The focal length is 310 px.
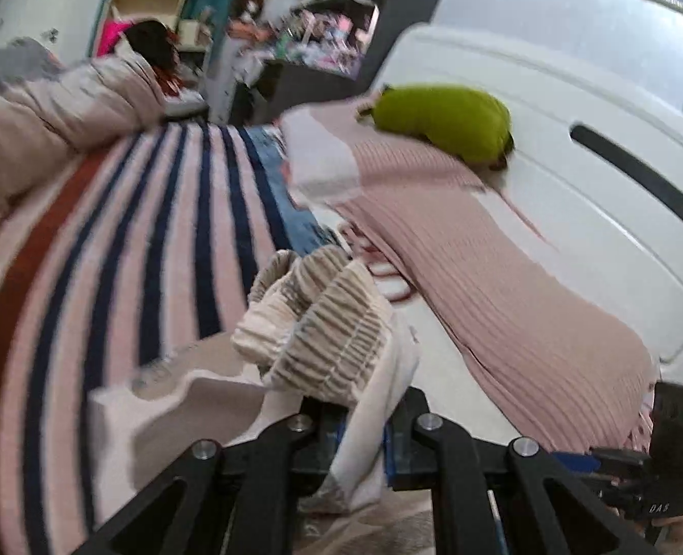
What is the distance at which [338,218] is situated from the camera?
24.30 inches

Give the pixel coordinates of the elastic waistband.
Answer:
(325, 324)

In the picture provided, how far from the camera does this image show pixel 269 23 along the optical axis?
1.88m

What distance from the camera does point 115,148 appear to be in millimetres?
605

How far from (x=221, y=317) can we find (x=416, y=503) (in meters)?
0.29

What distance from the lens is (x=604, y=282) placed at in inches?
20.37

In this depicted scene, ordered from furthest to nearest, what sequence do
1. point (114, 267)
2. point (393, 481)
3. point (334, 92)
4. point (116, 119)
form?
point (334, 92) → point (116, 119) → point (114, 267) → point (393, 481)

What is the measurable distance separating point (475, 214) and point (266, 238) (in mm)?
412

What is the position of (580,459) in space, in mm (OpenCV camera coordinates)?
(214, 167, 184)

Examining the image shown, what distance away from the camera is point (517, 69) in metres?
0.66

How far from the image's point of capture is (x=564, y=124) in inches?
22.53

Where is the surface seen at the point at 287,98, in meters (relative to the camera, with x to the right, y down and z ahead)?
(-0.228, -0.721, 1.108)

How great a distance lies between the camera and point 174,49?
1.25 m

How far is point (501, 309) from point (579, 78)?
68.9 cm

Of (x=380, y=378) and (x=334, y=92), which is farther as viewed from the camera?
(x=334, y=92)

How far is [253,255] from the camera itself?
1.499 feet

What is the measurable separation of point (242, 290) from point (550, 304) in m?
0.47

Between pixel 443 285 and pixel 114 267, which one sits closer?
pixel 114 267
